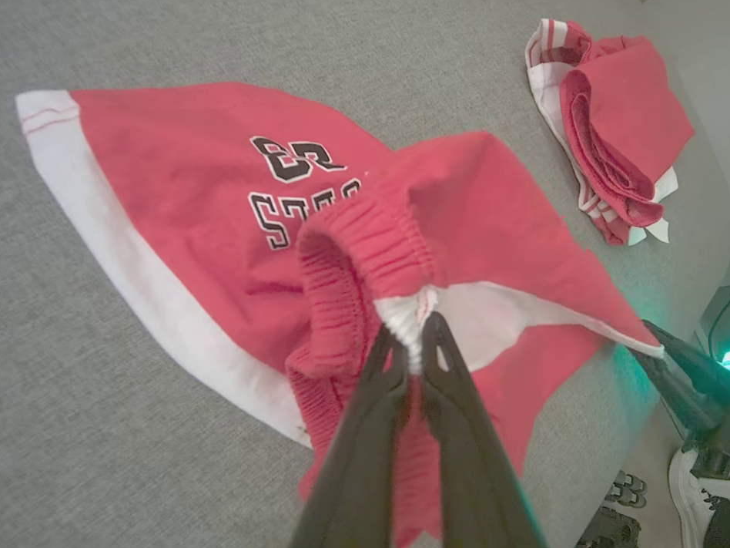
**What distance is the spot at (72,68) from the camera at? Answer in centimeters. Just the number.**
18

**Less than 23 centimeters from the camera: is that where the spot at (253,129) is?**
Yes.

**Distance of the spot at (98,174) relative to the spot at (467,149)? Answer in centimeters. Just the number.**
14

